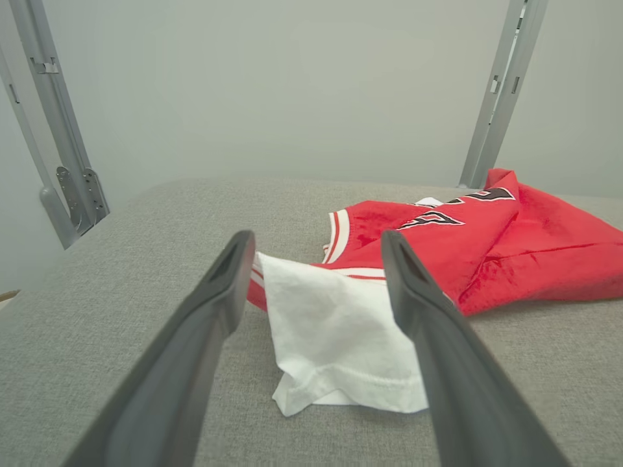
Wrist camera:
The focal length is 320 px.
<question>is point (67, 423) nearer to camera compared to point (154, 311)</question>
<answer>Yes</answer>
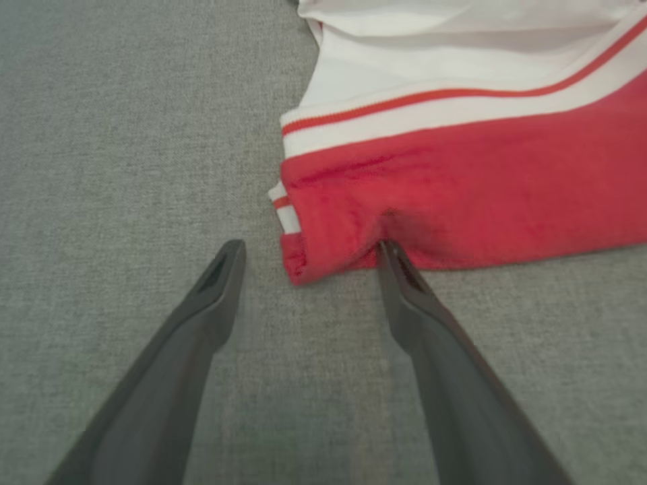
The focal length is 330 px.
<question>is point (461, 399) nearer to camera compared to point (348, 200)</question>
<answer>Yes</answer>
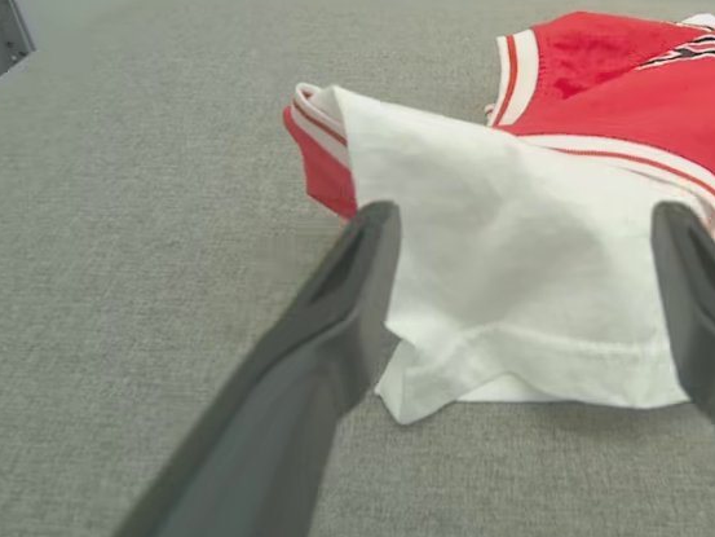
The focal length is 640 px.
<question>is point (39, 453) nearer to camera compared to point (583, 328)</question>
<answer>No</answer>
